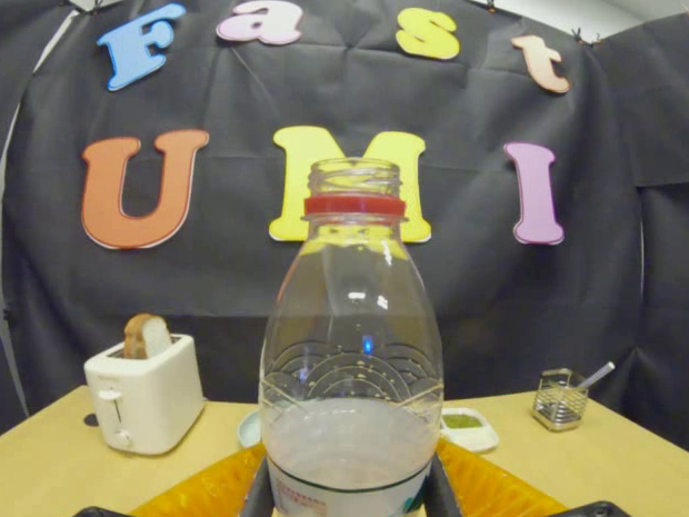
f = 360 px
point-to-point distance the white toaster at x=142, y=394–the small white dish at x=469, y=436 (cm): 51
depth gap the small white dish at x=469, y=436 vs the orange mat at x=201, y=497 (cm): 42
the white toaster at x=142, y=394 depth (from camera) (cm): 40
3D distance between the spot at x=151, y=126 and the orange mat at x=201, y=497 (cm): 88
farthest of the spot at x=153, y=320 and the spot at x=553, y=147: spot at x=553, y=147
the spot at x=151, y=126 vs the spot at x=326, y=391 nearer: spot at x=326, y=391
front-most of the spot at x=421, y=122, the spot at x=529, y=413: spot at x=529, y=413
